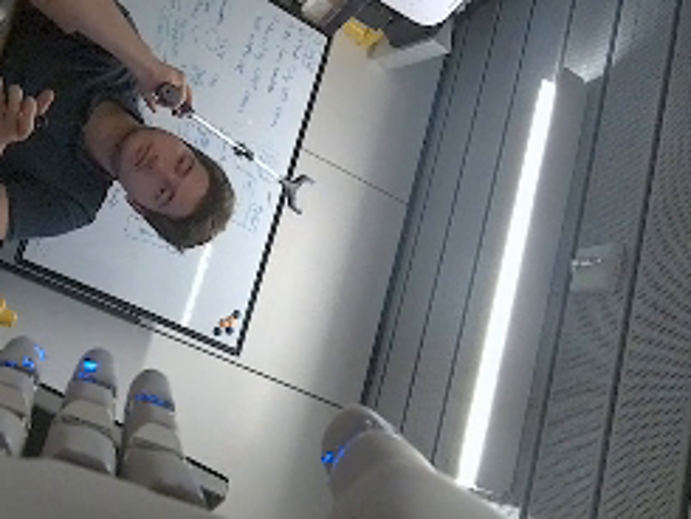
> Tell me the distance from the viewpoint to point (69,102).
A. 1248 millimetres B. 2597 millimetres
A
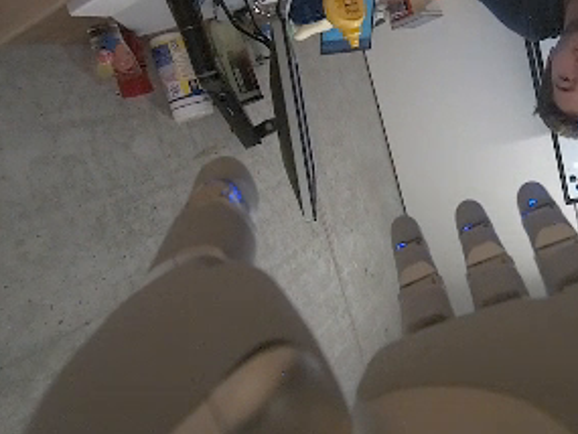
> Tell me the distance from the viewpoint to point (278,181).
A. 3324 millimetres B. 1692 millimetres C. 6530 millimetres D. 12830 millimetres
B
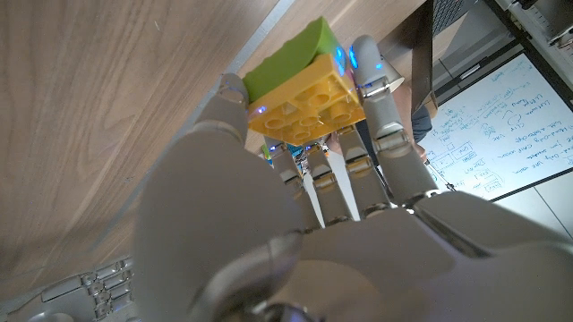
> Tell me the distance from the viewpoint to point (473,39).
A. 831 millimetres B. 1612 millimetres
B
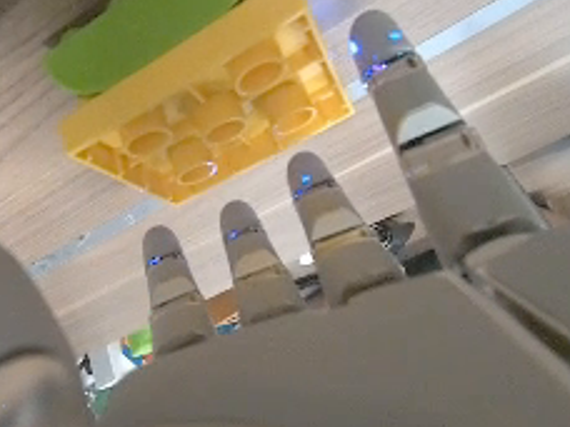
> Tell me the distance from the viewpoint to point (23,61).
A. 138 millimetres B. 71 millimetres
A
